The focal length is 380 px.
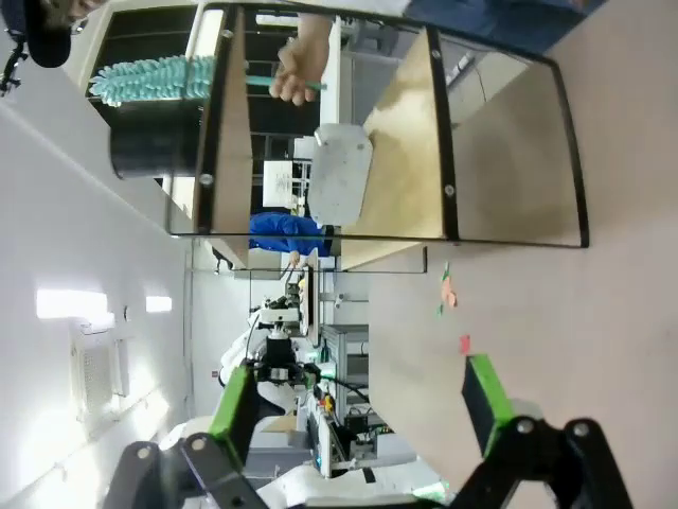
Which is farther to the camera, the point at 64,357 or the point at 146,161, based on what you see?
the point at 64,357

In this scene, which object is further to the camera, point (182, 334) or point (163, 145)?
point (182, 334)

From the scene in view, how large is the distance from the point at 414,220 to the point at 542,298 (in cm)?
17.6

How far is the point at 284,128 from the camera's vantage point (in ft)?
20.179

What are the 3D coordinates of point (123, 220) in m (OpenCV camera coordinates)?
(-2.092, -0.408, 3.266)

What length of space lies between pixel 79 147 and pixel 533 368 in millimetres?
2989

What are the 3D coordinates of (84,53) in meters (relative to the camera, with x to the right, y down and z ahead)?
(-4.070, -3.316, 4.442)

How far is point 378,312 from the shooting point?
100.3cm

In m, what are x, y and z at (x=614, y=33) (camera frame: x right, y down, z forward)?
(0.252, -0.209, 0.238)

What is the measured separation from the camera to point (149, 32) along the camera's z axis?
212.79 inches

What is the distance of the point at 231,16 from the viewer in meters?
0.266

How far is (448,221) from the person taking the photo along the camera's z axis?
0.924ft

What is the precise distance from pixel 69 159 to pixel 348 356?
2.369 metres

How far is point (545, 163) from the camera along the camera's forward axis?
36.8 cm

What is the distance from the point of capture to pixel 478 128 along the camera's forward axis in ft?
1.666

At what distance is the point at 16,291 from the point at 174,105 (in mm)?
2192

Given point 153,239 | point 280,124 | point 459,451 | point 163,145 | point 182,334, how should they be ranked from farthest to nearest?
point 280,124 > point 182,334 > point 153,239 > point 459,451 > point 163,145

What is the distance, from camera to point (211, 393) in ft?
18.848

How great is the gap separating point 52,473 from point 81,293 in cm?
136.2

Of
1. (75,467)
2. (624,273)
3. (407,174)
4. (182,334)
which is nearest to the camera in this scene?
(624,273)

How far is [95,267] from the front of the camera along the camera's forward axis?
8.930 feet

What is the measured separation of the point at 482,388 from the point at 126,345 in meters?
3.915

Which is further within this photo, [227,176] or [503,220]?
[503,220]
